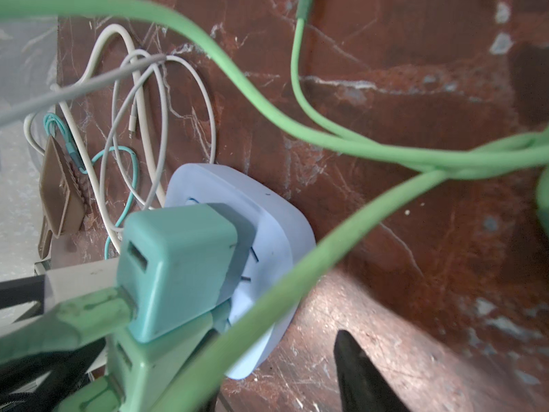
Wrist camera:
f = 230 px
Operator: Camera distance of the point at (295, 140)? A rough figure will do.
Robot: 0.13 m
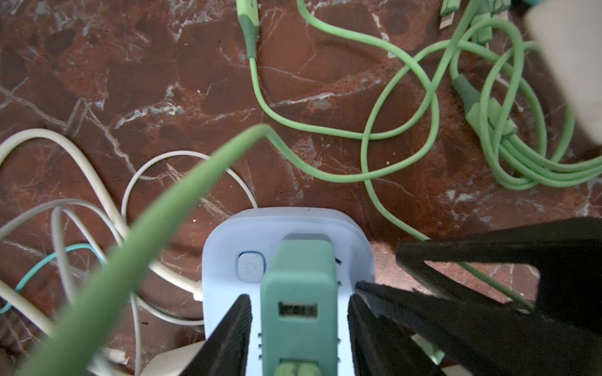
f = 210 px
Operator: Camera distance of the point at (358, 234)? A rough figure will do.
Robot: 0.11 m
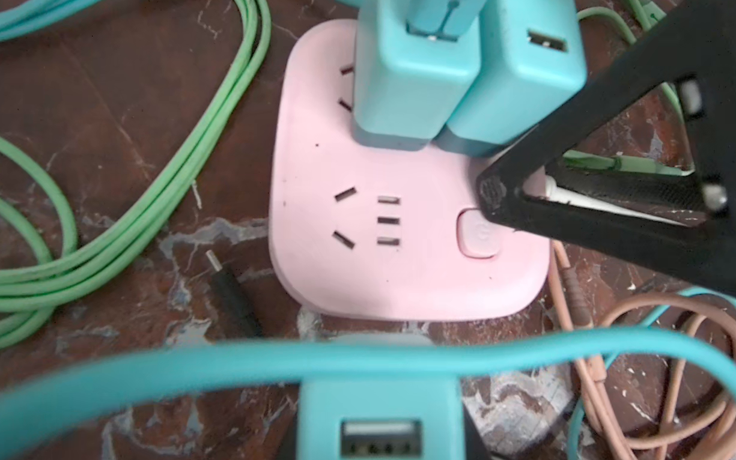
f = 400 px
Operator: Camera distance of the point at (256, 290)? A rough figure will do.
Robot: 0.14 m
